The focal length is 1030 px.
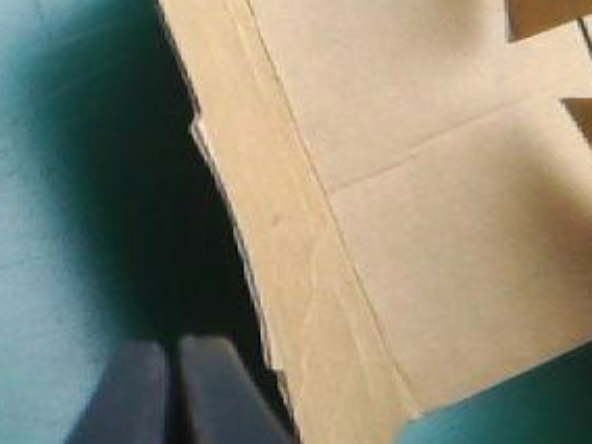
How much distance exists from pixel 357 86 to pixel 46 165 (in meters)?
0.101

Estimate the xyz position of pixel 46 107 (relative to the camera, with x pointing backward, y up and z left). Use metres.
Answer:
(-0.304, 0.035, 0.075)

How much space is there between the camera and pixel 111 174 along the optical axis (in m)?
0.310

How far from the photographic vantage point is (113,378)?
4.12 inches

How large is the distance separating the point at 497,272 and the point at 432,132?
5.1 centimetres

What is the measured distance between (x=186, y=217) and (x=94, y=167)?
33 millimetres

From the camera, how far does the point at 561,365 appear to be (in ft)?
1.199

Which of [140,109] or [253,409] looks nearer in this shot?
[253,409]

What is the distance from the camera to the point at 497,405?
354mm

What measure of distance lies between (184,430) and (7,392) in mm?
206

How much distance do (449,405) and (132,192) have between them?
12.3 cm

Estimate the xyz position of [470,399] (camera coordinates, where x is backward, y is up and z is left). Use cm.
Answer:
(-35.1, -5.7, -5.5)

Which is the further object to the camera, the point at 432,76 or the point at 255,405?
the point at 432,76

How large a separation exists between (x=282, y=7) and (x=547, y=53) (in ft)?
0.300

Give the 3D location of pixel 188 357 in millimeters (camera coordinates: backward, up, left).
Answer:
(-111, -15, 12)

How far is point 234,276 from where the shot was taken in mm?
324

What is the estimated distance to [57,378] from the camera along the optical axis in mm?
296

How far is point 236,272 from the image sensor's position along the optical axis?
32.4 cm

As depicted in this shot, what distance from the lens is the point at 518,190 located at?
35.1cm

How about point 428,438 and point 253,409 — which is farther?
point 428,438

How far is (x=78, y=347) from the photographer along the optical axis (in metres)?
0.300
